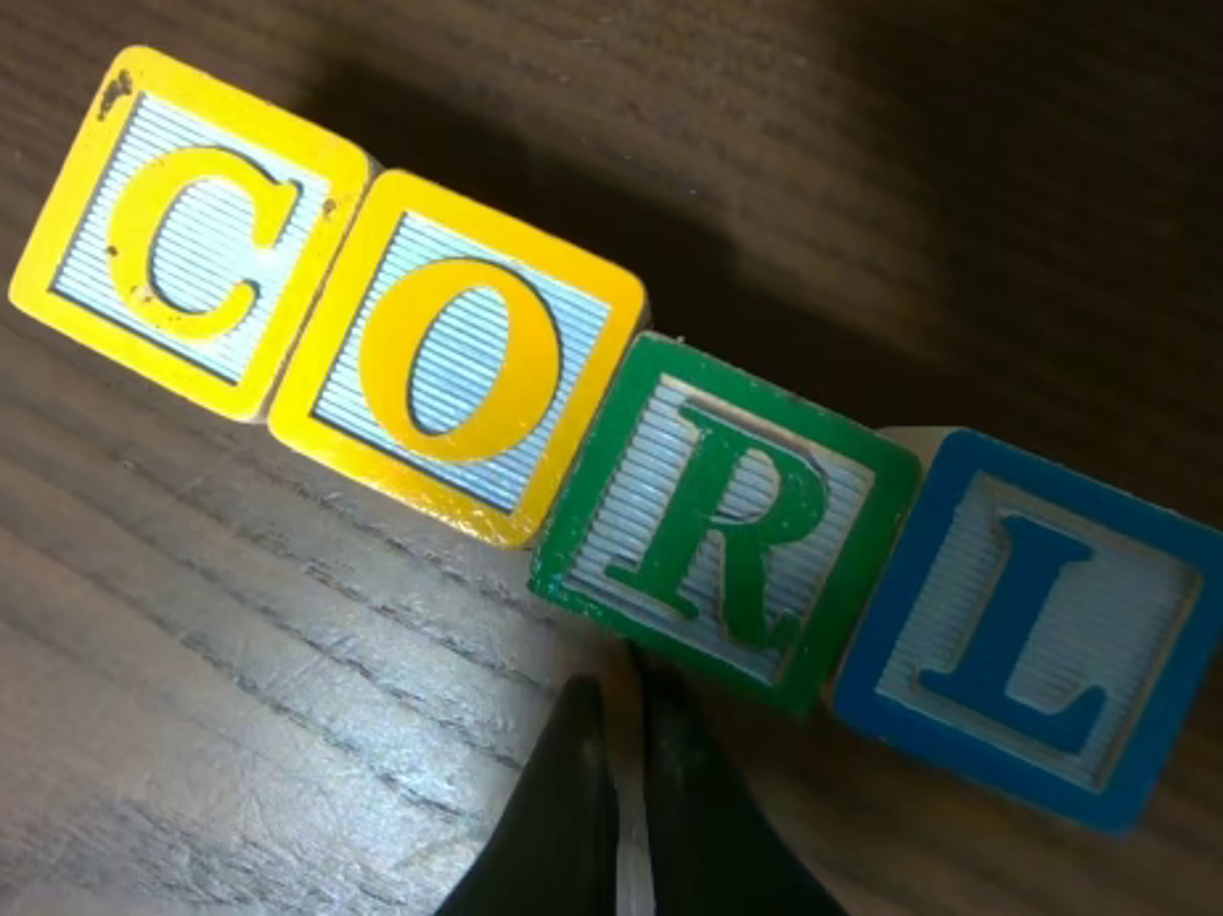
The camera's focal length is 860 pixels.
- If a zoomed-in crop is centered on the green block @ 734,501 and I want it on the cube @ 1041,628 instead, which way do I slide the crop, right or left?
= right
- In image pixel coordinates, with x growing rightward, does the cube @ 1041,628 have a smaller x value than the green block @ 734,501?
= no
